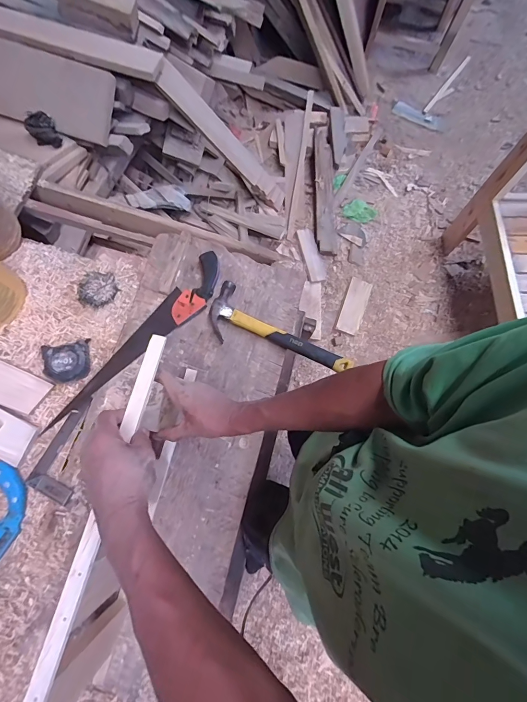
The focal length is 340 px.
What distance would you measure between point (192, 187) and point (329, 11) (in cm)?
95.6

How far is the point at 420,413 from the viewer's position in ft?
1.181

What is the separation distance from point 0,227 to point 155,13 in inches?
34.70

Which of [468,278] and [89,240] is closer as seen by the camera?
[89,240]

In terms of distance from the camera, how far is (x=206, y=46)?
3.790 feet

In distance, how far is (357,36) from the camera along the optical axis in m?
1.629

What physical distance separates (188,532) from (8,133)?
4.079 ft

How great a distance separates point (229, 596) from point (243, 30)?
2.188 m

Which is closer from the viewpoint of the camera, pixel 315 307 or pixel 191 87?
pixel 191 87

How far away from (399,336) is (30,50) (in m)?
1.640

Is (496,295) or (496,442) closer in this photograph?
(496,442)

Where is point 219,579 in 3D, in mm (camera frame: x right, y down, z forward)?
(-80, 416, 610)

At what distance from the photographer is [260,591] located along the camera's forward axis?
4.061 ft

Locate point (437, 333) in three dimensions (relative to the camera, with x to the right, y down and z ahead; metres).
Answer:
(0.817, -0.080, 1.579)

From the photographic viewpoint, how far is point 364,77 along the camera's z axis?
6.130 feet

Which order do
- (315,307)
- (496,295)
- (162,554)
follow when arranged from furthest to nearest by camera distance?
(496,295) > (315,307) > (162,554)

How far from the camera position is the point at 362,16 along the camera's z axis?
5.178 feet

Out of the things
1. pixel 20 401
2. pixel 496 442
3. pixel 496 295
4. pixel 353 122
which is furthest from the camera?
pixel 353 122

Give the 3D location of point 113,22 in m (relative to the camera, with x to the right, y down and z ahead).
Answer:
(-0.441, -0.971, 0.989)

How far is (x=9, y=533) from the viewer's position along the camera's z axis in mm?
610

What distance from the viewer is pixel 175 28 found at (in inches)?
41.95

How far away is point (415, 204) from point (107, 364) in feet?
5.910

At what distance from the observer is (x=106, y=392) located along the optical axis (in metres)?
0.689
